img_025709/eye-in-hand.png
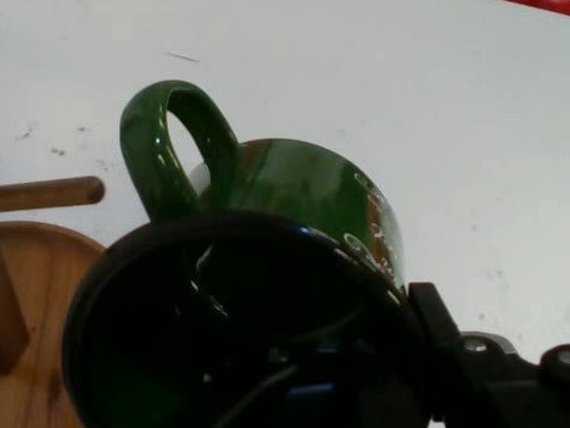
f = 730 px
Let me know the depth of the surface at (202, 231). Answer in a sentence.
In camera coordinates, the surface at (202, 231) has a depth of 14.7 centimeters.
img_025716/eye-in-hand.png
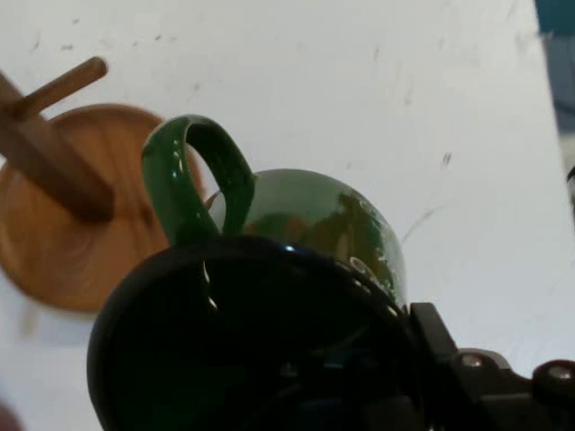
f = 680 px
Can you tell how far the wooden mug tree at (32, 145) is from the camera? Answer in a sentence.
The wooden mug tree at (32, 145) sits 35.0 centimeters from the camera.
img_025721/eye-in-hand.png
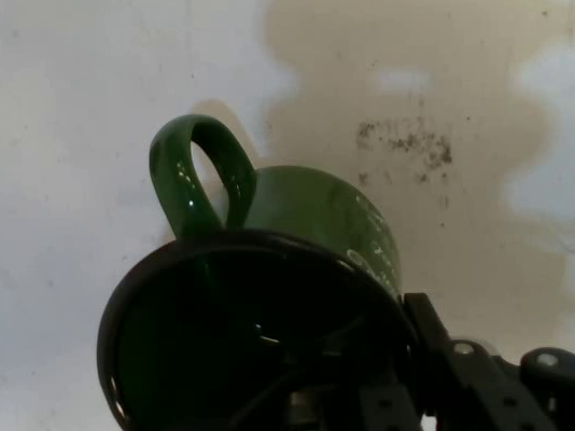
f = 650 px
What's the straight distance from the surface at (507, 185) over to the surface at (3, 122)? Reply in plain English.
Straight-line distance, the surface at (507, 185) to the surface at (3, 122): 19.9 centimeters.
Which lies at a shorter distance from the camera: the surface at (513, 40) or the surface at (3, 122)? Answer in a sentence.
Between the surface at (513, 40) and the surface at (3, 122), the lens is nearest to the surface at (513, 40).
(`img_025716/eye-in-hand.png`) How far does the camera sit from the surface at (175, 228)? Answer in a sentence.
The distance from the camera to the surface at (175, 228) is 15.6 centimeters.
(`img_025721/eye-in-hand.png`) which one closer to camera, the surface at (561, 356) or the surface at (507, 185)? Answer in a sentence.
Comparing the surface at (561, 356) with the surface at (507, 185), the nearer to the camera is the surface at (561, 356).
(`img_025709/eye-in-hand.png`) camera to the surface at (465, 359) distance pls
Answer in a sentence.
The surface at (465, 359) is at a depth of 13.6 centimeters.
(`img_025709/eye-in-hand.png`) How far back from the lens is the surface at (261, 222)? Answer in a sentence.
The camera depth at the surface at (261, 222) is 14.7 centimeters.
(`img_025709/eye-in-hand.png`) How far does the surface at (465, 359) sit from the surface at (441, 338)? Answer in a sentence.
Measured in 3D, the distance from the surface at (441, 338) to the surface at (465, 359) is 1.3 centimeters.
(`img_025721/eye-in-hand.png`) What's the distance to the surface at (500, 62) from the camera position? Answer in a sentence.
The surface at (500, 62) lies at roughly 22.2 centimeters from the camera.
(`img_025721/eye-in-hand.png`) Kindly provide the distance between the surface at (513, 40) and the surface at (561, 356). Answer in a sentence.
Going straight from the surface at (513, 40) to the surface at (561, 356) covers 12.1 centimeters.
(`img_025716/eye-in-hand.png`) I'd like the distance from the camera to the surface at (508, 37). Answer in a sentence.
The depth of the surface at (508, 37) is 47.2 centimeters.
